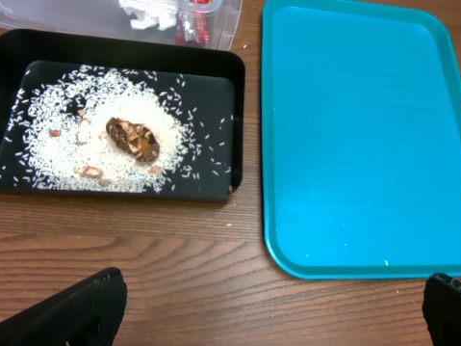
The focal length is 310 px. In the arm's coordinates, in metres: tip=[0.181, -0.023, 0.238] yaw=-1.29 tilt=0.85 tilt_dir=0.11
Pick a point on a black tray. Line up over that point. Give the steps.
Black tray: at (112, 43)
Spot straight below the gripper: (228, 293)
Error right in the image ≈ -0.152 m
Error up in the image ≈ 0.267 m
Image right, in the arm's axes = (cos(yaw), sin(yaw)) = (cos(-1.29), sin(-1.29)) = (0.277, -0.961)
Image up, in the arm's axes = (-sin(yaw), cos(yaw)) = (0.961, 0.277)
Move = error right · image right + error up · image up = -0.152 · (0.277, -0.961) + 0.267 · (0.961, 0.277) = (0.214, 0.220) m
New position = tip + move = (0.181, -0.023) + (0.214, 0.220) = (0.395, 0.197) m
Distance to move = √(0.214² + 0.220²) = 0.307 m
Lined up before moving (within 0.02 m)? 0.307 ≥ 0.02, so no
